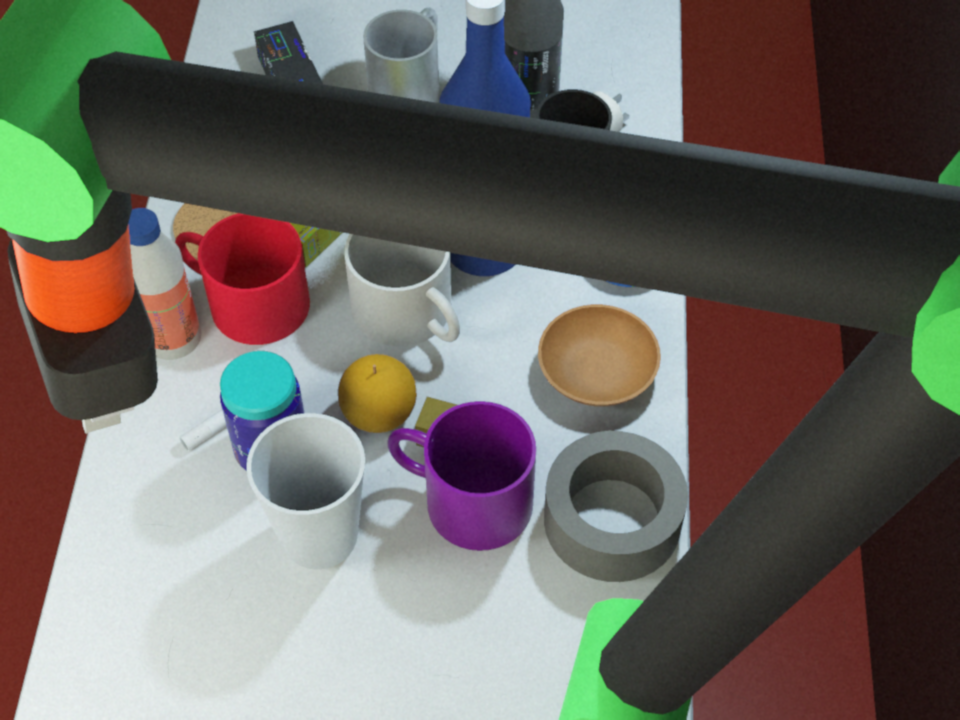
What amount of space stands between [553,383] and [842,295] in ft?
2.379

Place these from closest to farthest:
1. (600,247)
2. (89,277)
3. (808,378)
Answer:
(600,247) → (89,277) → (808,378)

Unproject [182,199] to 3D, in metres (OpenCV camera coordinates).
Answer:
(-0.124, -0.067, 0.616)

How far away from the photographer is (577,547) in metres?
1.156

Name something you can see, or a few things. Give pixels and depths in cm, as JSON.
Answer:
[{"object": "mug", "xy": [401, 43], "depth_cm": 147.5}]

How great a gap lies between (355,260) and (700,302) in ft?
3.152

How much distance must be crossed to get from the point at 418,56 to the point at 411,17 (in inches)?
2.45

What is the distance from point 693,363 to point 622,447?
0.931 m

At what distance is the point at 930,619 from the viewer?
1.585m

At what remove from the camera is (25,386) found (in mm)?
2087

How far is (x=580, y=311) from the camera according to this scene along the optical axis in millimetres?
1308

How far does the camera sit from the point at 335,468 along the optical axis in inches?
46.44

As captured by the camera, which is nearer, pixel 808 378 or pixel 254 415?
pixel 254 415

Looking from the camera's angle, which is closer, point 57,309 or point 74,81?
point 74,81

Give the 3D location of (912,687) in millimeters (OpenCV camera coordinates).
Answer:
(481, 364, 1643)

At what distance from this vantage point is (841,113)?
2.216m

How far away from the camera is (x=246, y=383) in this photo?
46.04 inches

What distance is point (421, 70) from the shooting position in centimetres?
142.1
